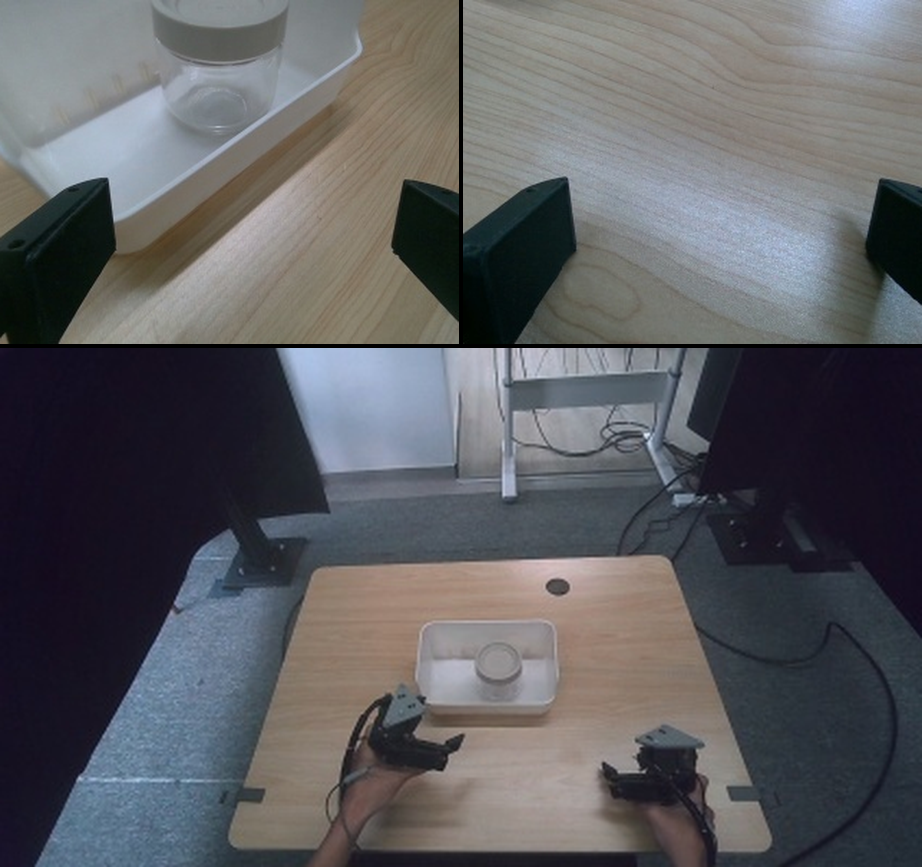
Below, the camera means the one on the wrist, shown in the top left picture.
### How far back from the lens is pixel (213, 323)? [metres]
I'd say 0.155m.

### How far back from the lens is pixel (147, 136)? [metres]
I'd say 0.230m.

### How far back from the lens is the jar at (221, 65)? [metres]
I'd say 0.166m.

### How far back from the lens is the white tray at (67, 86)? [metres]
I'd say 0.217m.

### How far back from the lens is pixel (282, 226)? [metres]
I'd say 0.188m.

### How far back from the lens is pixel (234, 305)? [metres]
I'd say 0.160m.

